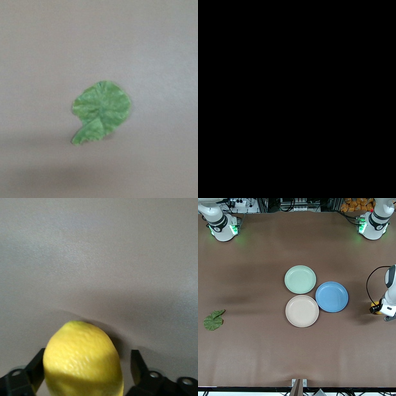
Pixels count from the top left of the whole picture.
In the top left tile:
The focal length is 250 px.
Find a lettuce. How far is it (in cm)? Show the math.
Pixel: (103, 111)
Opposite edges: (79, 95), (111, 132)
Apparent size = √((111 - 79)² + (132 - 95)²) = 49 px
Physical size ≈ 10.1 cm
Distance from the camera = focal length · physical size / apparent size = 250 · 10.1 / 49 = 51.5 cm
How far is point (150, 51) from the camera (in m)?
0.496
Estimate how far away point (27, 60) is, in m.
0.522
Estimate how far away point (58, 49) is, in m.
0.514
